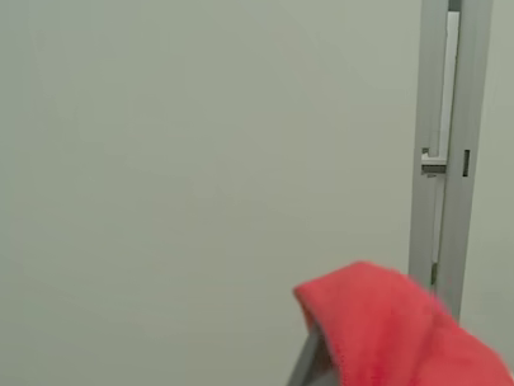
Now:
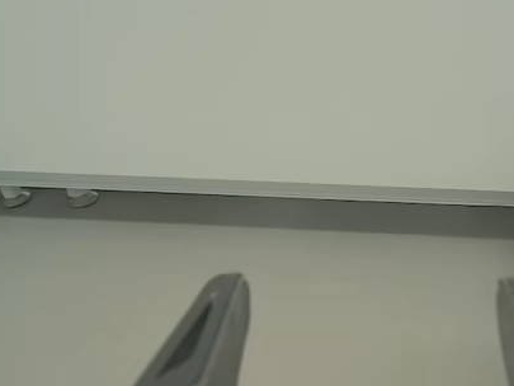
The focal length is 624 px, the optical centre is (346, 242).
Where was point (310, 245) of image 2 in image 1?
out of view
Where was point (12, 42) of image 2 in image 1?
out of view
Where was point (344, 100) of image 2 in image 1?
[232, 376]
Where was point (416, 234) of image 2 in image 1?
out of view
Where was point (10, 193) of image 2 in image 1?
out of view
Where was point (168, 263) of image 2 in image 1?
out of view
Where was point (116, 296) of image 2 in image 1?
out of view
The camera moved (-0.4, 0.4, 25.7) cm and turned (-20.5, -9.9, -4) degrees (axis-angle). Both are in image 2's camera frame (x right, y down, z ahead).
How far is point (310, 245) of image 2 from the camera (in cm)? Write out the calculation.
Same point in image 1: out of view, so can't triangulate
Depth ≈ 72.1 cm
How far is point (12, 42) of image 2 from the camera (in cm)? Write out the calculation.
Same point in image 1: out of view, so can't triangulate
Depth ≈ 61.2 cm
